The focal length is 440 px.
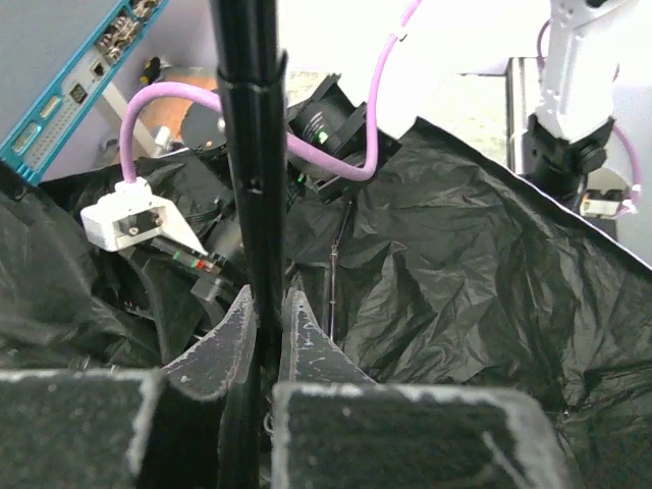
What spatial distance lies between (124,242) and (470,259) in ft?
1.06

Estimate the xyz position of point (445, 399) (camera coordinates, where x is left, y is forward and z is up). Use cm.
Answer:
(-0.9, 3.4, -1.2)

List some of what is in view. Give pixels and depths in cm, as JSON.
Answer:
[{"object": "black shaft", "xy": [252, 154], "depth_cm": 6.4}]

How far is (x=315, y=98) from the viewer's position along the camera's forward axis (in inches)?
14.53

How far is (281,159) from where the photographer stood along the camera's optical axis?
0.07m

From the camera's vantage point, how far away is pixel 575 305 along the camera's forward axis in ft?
1.45

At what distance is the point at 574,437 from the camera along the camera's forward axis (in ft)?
1.37

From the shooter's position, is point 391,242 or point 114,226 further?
point 391,242

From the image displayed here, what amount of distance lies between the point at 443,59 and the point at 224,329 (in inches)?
11.85

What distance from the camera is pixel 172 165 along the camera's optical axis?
52.1 centimetres

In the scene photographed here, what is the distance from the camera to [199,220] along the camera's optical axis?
0.50m

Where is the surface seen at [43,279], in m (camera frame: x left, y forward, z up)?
(0.298, 0.443, -0.037)

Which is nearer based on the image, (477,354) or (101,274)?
(477,354)

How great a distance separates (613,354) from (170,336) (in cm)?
41.3

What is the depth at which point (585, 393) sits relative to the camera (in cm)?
42.8

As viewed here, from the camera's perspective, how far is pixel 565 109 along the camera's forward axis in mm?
476

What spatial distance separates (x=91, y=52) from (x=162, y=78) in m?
0.52

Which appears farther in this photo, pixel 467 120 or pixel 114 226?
pixel 467 120
